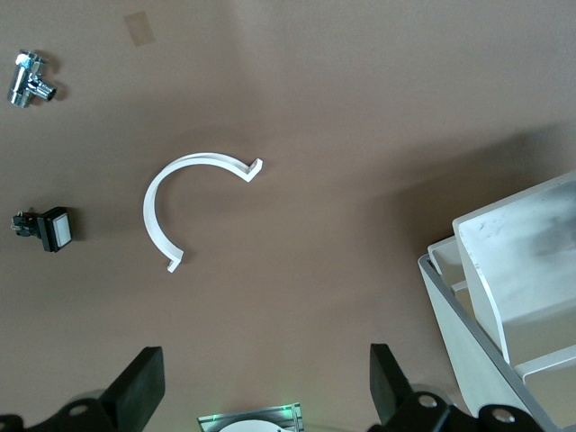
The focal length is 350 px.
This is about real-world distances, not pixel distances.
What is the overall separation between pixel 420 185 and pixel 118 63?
40.0cm

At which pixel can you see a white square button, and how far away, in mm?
(49,229), 428 mm

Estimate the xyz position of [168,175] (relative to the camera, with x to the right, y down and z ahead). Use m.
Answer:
(-0.154, -0.056, 0.440)

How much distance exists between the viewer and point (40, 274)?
486mm

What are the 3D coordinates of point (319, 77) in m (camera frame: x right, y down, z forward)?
(0.034, -0.165, 0.405)

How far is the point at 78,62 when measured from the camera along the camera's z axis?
377mm

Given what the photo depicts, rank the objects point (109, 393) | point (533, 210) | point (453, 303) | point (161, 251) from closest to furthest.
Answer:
point (109, 393), point (533, 210), point (453, 303), point (161, 251)

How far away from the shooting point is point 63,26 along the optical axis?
361 millimetres

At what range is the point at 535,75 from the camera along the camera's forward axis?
424 millimetres

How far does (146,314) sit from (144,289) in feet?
0.155

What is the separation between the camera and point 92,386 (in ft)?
1.924

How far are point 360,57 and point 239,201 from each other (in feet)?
0.750

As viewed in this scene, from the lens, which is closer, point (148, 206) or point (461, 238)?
point (461, 238)

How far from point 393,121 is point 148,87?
295mm

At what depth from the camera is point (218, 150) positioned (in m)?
0.431

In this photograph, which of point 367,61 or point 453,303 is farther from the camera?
point 453,303

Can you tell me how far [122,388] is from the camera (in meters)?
0.116

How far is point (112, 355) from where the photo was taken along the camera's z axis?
0.562m
